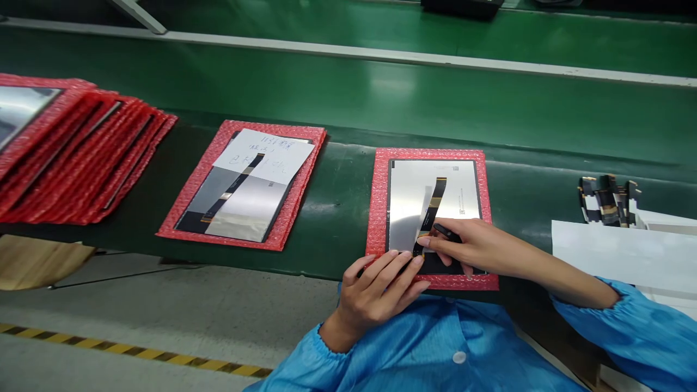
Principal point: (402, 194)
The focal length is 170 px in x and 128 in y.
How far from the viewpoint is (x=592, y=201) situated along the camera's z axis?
0.285 meters

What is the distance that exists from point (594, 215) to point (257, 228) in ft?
1.780

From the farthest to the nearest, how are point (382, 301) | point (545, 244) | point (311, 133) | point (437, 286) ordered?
point (311, 133)
point (545, 244)
point (437, 286)
point (382, 301)

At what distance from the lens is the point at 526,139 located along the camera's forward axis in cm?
33.5

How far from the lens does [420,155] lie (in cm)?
29.8

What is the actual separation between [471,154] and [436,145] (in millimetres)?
67

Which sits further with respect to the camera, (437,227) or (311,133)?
(311,133)

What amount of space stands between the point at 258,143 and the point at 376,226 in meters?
0.292

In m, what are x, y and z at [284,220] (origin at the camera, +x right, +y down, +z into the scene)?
(-0.186, 0.054, 0.268)

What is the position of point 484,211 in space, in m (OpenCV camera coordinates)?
(0.133, 0.035, 0.275)

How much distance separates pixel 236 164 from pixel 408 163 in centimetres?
30.1

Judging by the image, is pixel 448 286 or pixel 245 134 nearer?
pixel 448 286

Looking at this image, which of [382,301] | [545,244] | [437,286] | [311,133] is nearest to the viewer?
[382,301]

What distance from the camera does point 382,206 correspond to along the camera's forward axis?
0.897 ft

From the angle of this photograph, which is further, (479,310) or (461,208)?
(479,310)

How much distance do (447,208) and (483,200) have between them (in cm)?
6.5

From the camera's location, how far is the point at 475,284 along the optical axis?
0.799 feet

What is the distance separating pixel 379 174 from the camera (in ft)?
0.944

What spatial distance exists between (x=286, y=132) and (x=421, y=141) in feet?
0.828

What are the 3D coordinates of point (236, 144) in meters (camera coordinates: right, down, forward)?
(-0.302, -0.122, 0.308)

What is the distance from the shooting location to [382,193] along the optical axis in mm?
279

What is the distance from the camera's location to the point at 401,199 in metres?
0.275

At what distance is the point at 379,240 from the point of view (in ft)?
0.846
